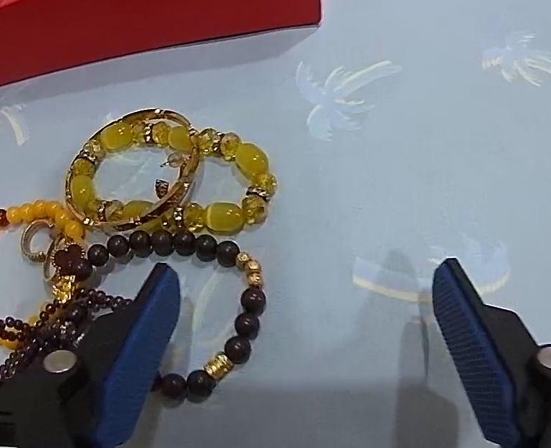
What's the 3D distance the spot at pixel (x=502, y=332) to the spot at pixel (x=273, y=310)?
approximately 0.074 m
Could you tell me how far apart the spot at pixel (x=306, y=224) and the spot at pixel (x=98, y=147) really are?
approximately 0.094 m
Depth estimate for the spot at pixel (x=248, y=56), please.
approximately 0.194 m
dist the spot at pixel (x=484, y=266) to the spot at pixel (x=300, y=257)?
approximately 0.061 m
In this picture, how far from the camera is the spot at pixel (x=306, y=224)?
approximately 0.152 m
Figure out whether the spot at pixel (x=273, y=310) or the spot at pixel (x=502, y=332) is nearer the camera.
the spot at pixel (x=502, y=332)
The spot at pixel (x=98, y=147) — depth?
approximately 0.177 m
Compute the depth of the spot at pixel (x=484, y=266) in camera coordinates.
approximately 0.135 m
